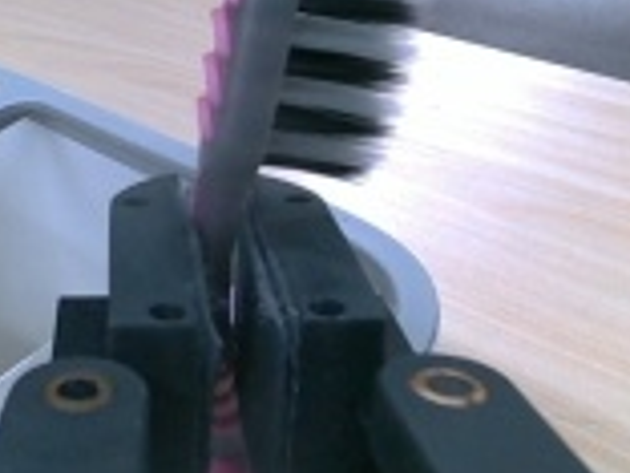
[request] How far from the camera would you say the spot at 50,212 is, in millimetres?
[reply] Estimated at 215 millimetres.
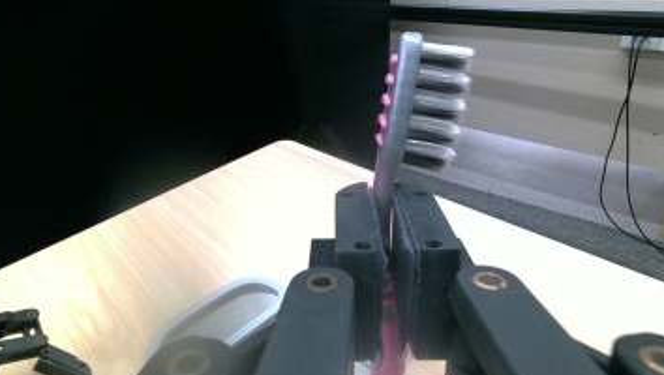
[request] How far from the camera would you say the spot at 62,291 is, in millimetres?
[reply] Estimated at 431 millimetres.
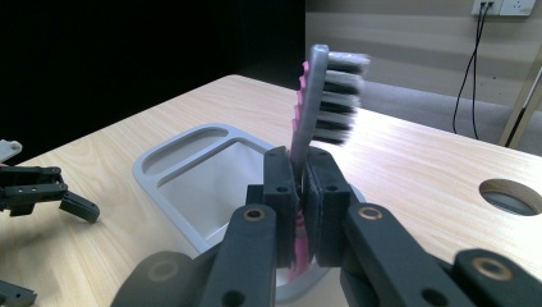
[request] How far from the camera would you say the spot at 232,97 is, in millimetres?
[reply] Estimated at 550 millimetres.
